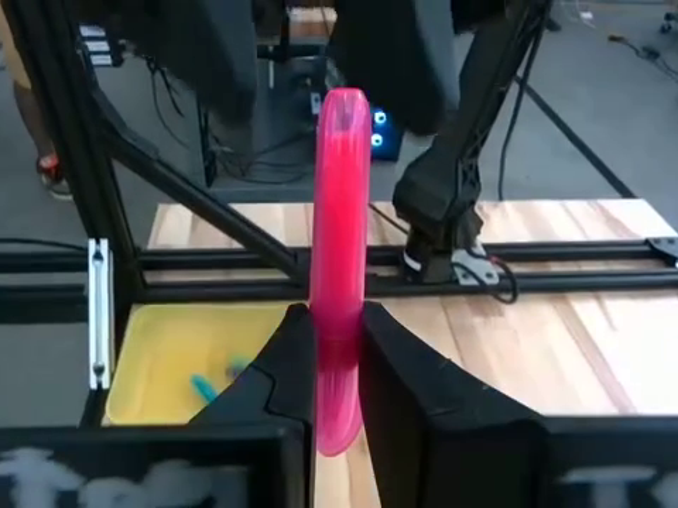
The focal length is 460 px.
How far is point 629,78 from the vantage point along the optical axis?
10.899 feet

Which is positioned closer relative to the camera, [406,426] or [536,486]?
[536,486]

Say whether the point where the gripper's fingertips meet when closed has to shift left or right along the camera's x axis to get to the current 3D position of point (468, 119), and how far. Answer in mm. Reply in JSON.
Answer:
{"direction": "right", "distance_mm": 123}

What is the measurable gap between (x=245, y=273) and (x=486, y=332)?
0.30 m

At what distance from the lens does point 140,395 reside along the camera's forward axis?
1.430 ft

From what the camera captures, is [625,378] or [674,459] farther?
[625,378]

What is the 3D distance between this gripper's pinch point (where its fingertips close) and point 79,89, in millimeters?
350

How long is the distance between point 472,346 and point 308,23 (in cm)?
109.2

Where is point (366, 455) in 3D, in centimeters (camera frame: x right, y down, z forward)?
(2.5, 18.8, 43.3)

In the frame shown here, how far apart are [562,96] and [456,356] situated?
302.9 cm

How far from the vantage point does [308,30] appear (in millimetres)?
1305

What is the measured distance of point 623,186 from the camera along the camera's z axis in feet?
7.58

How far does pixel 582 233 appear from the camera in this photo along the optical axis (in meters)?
0.69

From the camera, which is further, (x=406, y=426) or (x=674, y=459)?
(x=406, y=426)

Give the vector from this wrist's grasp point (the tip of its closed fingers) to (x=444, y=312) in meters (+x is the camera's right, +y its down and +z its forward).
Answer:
(0.124, 0.052, 0.457)

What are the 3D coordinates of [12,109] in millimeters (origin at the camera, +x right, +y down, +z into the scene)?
(-1869, -829, 2452)

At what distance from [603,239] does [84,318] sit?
699mm

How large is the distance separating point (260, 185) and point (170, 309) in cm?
134.3

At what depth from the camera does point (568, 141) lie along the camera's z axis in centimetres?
260.7

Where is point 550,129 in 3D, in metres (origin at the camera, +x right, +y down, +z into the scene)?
(1.188, -0.709, 2.703)

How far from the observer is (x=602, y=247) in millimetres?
650

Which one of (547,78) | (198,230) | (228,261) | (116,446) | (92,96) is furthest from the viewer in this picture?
(547,78)

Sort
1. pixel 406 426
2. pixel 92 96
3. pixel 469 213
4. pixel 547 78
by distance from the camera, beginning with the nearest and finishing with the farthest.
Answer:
pixel 406 426 < pixel 92 96 < pixel 469 213 < pixel 547 78

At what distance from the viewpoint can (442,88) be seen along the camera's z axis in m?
0.09

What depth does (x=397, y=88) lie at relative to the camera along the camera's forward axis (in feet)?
0.33

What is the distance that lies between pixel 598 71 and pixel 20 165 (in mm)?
3696

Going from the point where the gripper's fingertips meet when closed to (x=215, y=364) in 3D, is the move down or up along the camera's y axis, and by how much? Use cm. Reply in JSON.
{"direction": "down", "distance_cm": 10.0}
